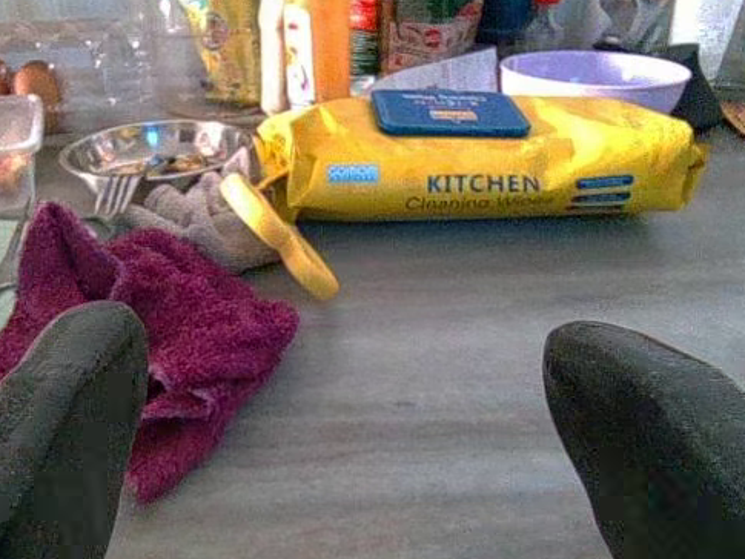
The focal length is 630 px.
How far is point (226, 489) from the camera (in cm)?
21.1
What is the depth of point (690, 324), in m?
0.29
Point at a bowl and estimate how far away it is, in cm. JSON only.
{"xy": [650, 88], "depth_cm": 42.9}
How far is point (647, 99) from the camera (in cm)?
43.5
